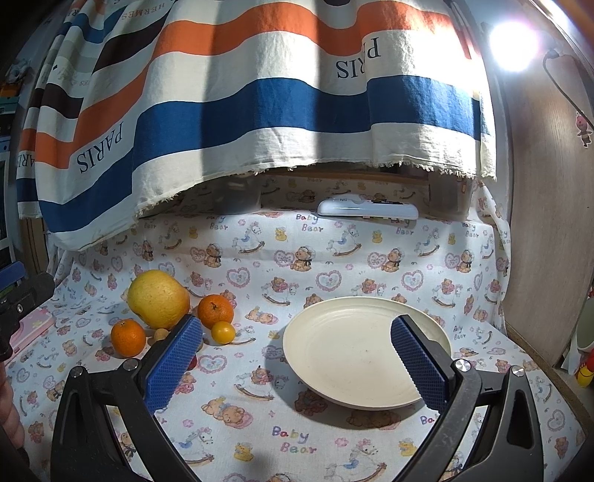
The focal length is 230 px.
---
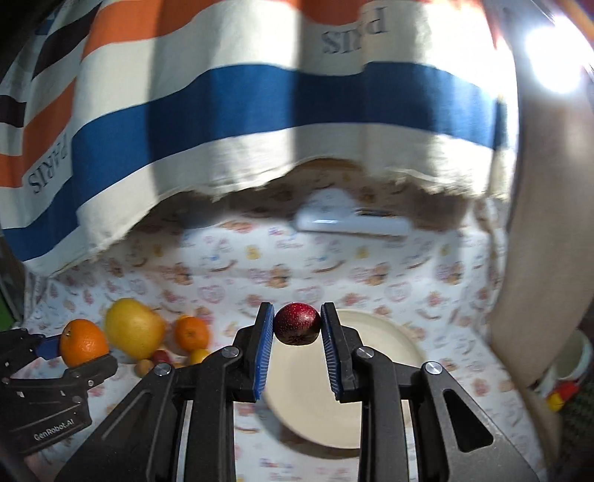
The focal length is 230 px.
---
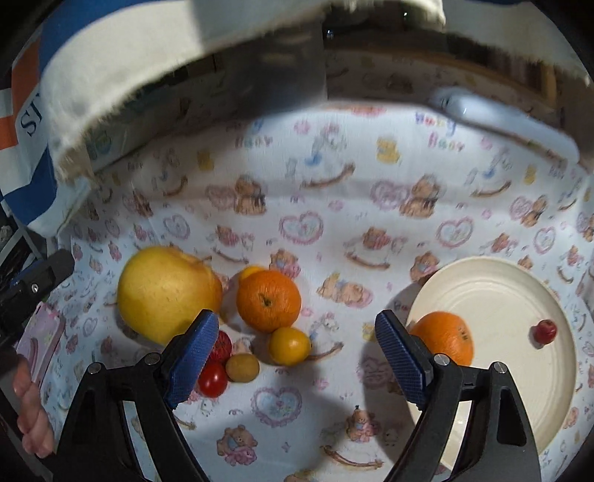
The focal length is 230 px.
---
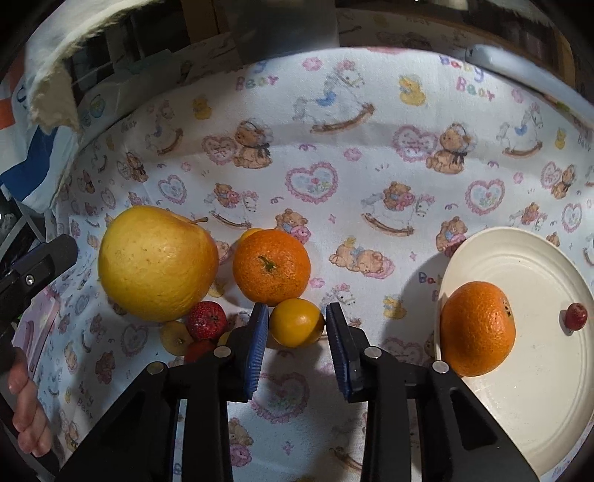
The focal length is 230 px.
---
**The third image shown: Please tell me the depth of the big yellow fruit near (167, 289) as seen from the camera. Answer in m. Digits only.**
0.129

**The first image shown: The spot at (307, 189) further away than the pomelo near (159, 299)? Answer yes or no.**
yes

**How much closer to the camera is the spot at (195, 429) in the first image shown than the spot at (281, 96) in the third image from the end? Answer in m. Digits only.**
0.041

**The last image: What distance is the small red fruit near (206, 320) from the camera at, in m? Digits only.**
0.128

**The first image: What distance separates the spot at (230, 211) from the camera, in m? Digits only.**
0.322

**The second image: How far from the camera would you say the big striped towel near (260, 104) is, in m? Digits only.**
0.159

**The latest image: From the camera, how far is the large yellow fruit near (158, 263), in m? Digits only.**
0.106

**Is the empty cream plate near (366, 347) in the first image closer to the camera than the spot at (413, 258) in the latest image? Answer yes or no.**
no

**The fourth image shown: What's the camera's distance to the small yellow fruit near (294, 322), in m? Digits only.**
0.114

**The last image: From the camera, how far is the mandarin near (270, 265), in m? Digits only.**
0.130

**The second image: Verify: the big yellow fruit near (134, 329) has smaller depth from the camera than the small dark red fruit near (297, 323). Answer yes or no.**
no

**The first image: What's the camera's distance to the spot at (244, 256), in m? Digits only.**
0.320

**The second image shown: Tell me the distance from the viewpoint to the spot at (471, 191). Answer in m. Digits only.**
0.179

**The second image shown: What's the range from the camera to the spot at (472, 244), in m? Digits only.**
0.273

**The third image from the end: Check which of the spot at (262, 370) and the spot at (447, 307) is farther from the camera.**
spot at (447, 307)

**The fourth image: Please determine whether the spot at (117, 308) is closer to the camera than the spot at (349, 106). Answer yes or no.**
no

